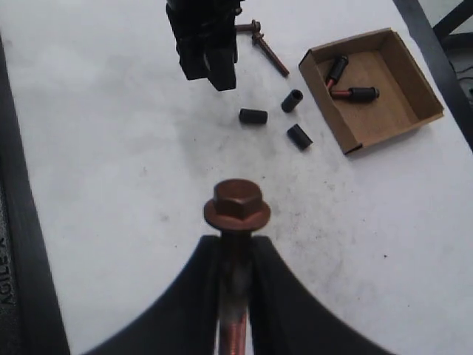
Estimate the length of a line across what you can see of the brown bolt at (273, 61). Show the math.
Actual size ≈ 7.5 cm
Edge pixels: (254, 33), (284, 77)
Size in pixels = √((284 − 254)² + (77 − 33)²) = 53 px
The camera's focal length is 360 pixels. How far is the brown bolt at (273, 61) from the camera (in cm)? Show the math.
Distance = focal length × actual size / size in pixels = 360 × 7.5 / 53 = 50.9 cm
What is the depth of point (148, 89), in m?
0.455
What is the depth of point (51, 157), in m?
0.401
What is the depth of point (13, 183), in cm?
38.3
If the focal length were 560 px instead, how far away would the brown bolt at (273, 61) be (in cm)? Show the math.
Distance = focal length × actual size / size in pixels = 560 × 7.5 / 53 = 79.2 cm
